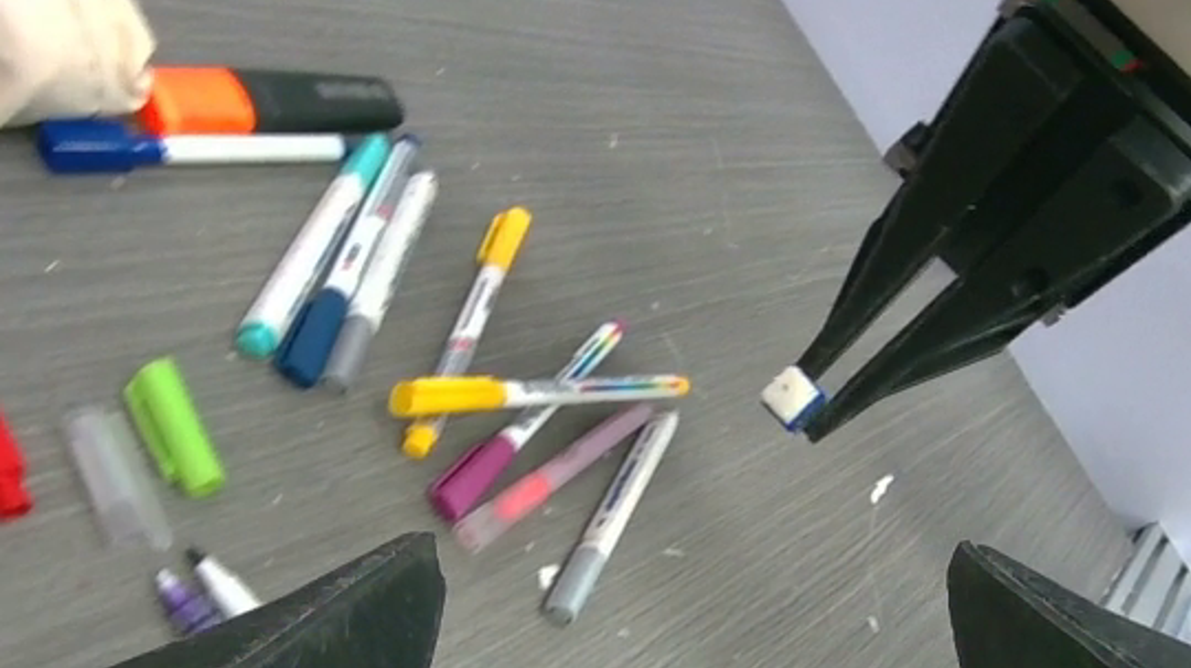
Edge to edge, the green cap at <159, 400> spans 1.6 centimeters.
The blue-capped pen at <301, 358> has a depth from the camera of 28.8 centimeters.
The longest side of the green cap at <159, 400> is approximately 4.2 centimeters.
